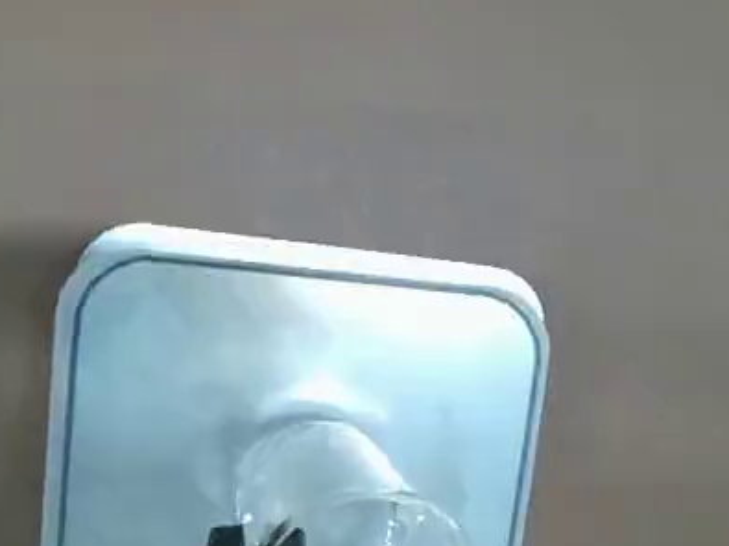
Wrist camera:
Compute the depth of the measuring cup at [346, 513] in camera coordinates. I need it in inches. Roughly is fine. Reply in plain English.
Looking through the camera, the measuring cup at [346, 513] is about 8 in away.

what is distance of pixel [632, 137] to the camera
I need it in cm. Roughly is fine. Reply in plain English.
Pixel [632, 137] has a depth from the camera of 25 cm.

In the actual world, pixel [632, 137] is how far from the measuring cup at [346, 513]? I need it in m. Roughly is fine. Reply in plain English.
The distance from pixel [632, 137] to the measuring cup at [346, 513] is 0.16 m.

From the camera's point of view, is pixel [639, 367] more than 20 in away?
no

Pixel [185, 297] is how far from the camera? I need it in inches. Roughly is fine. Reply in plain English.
The distance from the camera to pixel [185, 297] is 8 in.

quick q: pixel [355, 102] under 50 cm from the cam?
yes

